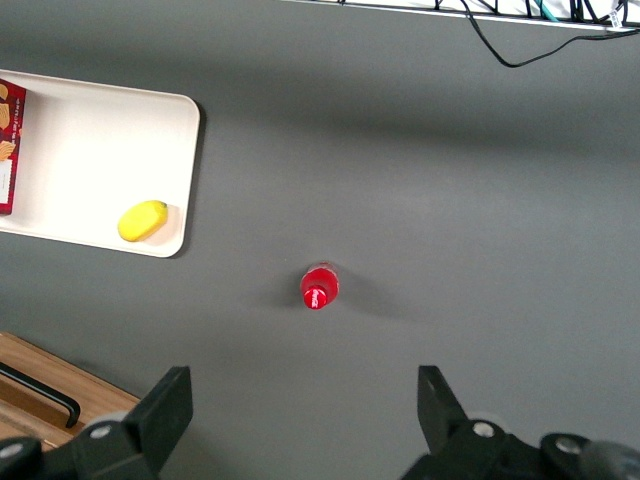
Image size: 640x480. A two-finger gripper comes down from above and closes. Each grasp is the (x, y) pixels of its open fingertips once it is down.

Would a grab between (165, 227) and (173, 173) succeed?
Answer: No

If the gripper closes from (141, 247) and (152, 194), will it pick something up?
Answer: Yes

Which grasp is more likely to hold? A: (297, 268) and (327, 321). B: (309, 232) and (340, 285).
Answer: A

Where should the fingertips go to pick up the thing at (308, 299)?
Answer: [[297, 280], [337, 295]]

